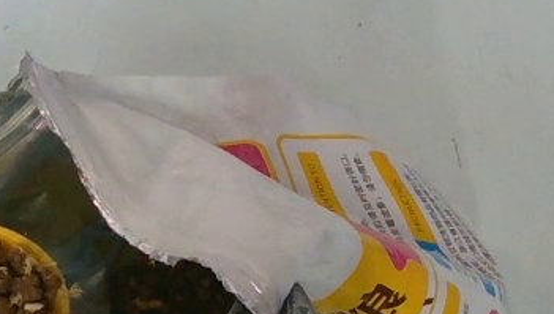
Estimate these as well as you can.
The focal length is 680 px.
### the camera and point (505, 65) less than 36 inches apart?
Yes.

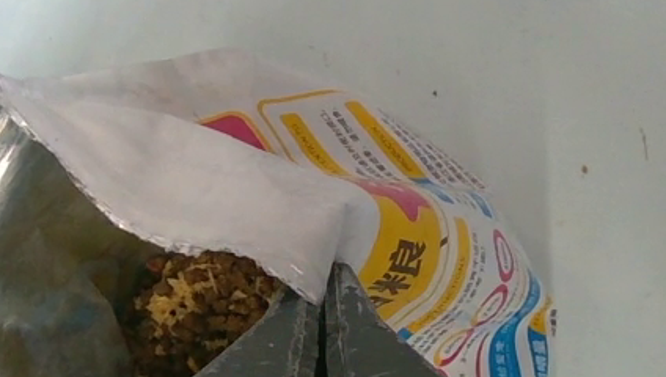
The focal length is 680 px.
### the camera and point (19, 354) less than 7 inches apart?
No.

